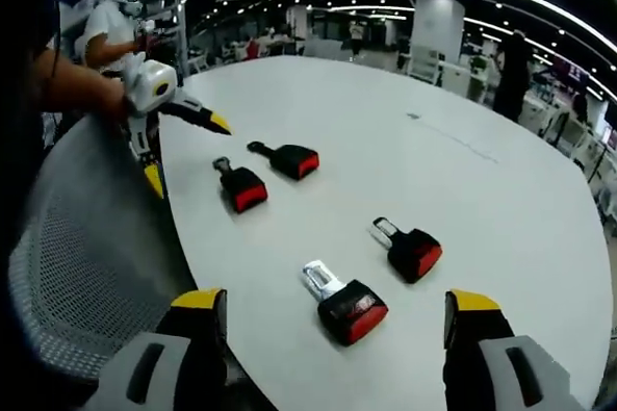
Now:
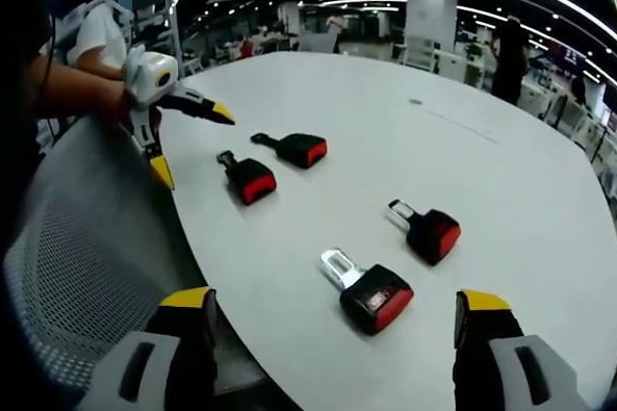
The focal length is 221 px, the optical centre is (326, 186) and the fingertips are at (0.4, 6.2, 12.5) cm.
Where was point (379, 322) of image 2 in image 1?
[353, 334]
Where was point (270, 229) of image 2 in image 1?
[259, 237]
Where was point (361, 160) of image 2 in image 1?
[352, 174]
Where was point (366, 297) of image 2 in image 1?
[342, 310]
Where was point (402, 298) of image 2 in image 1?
[376, 313]
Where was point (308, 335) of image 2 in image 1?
[286, 342]
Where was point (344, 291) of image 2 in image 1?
[322, 303]
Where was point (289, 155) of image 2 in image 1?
[282, 166]
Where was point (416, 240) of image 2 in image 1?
[396, 258]
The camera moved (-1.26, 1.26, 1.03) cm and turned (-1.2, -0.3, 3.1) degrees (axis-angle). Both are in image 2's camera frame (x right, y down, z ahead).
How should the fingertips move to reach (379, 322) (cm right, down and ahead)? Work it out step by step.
Match in image 1: (353, 334)
Lens distortion: too large to triangulate
Estimated depth ≈ 15.1 cm
Right of the camera ≈ 4.3 cm
Down from the camera ≈ 10.9 cm
Offset = (right, down, depth) - fingertips = (4.3, 10.9, 15.1) - (0.4, 6.2, 12.5) = (3.9, 4.7, 2.6) cm
Between the fingers? no
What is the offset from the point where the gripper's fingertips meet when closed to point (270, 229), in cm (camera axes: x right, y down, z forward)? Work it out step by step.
Match in image 1: (259, 237)
Lens distortion: small
Without the rotation = (259, 237) rotated by (1.2, 0.3, -3.1) degrees = (263, 236)
Shift in x = 263 - 270 = -7 px, too small to triangulate
Estimated depth ≈ 24.9 cm
Right of the camera ≈ -6.6 cm
Down from the camera ≈ 5.0 cm
Offset = (right, down, depth) - fingertips = (-6.6, 5.0, 24.9) - (0.4, 6.2, 12.5) = (-7.0, -1.2, 12.4) cm
Between the fingers? no
